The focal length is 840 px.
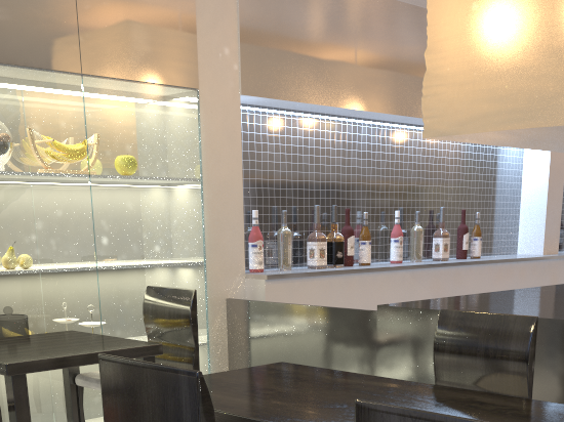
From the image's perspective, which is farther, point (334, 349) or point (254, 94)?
point (254, 94)

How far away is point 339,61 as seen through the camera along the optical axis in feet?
9.17

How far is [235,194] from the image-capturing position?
8.19ft

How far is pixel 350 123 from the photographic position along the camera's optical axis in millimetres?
3025

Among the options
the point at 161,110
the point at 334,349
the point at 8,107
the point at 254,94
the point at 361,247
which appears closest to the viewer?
the point at 8,107

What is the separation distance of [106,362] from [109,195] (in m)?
1.22

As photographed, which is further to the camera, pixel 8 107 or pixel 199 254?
pixel 199 254

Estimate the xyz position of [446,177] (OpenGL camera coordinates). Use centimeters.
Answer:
(63, 11, -342)

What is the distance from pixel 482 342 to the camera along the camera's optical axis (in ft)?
4.70

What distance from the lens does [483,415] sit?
107 centimetres

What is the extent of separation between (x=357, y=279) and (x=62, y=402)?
1.06 meters

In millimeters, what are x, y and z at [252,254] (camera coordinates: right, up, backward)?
(-86, -131, -2575)

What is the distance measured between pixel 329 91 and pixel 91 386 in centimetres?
124

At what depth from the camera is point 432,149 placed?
3.35 meters

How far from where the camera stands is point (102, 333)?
2155 millimetres

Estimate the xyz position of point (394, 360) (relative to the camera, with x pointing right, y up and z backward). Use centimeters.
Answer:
(27, -35, -202)

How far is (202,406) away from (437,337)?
0.71m

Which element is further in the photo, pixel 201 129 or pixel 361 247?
pixel 361 247

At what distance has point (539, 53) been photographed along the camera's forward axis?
75.4 inches

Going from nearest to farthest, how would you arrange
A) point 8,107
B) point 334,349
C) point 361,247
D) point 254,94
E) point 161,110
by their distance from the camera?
1. point 8,107
2. point 334,349
3. point 161,110
4. point 254,94
5. point 361,247

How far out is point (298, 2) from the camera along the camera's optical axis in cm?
268

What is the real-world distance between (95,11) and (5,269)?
634 mm

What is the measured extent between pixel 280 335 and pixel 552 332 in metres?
0.80
